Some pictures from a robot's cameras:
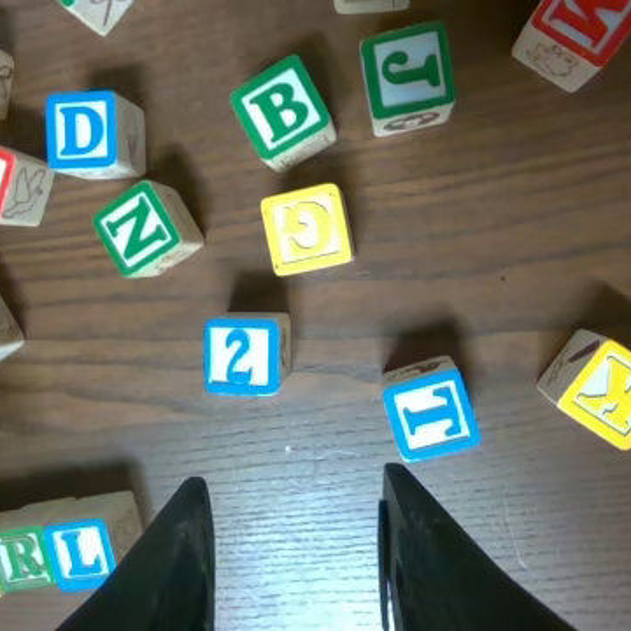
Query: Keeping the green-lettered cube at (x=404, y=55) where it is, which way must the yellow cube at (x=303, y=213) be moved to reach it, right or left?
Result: right
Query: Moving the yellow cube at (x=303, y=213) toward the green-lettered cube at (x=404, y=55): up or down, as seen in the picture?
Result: up
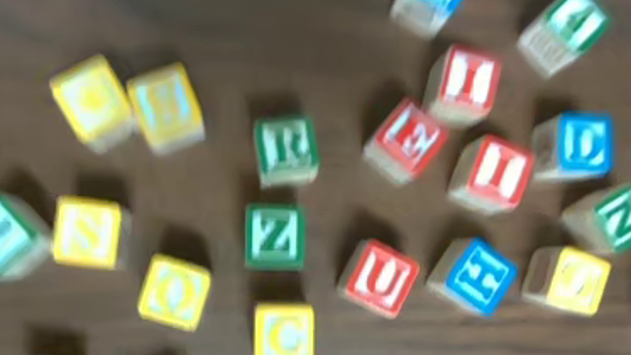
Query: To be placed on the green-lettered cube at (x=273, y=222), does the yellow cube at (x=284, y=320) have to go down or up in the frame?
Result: up
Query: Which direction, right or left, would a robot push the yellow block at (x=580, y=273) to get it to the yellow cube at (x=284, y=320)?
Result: left
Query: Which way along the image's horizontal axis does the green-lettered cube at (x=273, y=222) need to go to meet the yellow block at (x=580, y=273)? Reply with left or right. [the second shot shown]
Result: right
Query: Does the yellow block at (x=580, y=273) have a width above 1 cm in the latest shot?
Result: yes
